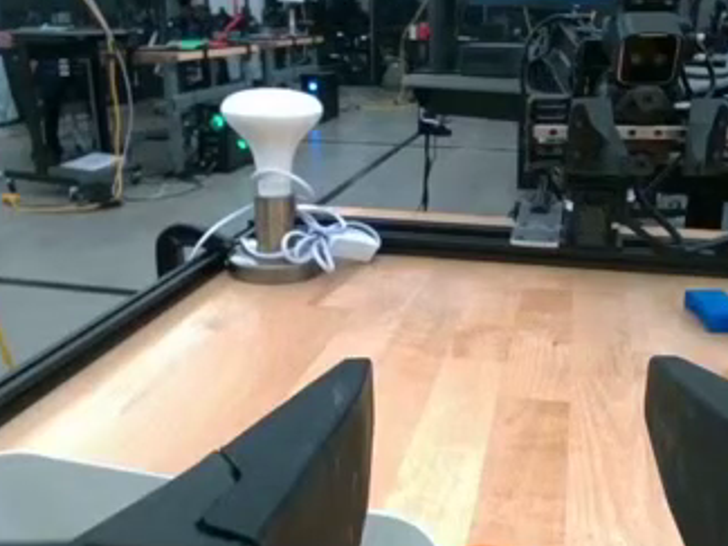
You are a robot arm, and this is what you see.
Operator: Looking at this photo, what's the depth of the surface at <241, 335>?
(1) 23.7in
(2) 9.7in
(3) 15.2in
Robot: 1
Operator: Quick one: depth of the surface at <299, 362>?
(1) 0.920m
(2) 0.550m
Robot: 2
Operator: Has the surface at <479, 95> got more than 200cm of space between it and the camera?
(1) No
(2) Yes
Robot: 1
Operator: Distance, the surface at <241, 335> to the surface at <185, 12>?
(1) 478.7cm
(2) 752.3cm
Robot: 1
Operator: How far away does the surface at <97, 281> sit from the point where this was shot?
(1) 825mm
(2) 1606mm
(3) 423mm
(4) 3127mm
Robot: 4
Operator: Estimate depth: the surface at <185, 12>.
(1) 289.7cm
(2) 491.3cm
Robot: 2
